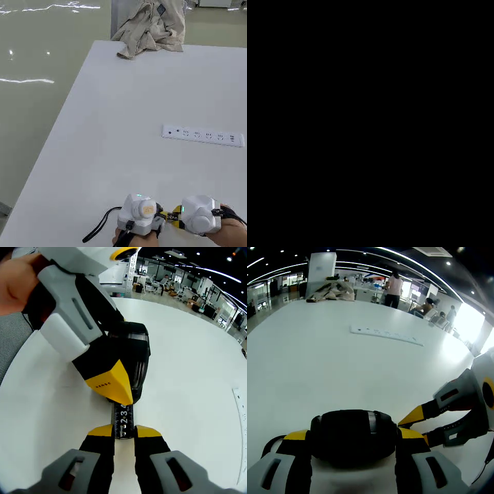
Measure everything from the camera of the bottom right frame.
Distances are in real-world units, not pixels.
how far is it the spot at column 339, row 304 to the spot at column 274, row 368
0.553 meters

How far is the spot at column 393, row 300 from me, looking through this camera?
2.365 meters

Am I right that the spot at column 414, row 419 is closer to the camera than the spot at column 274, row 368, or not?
Yes

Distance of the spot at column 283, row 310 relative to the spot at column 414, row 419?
0.745 meters

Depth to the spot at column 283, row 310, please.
0.403 meters

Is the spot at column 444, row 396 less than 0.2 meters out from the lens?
Yes

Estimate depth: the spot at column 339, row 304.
0.553 meters

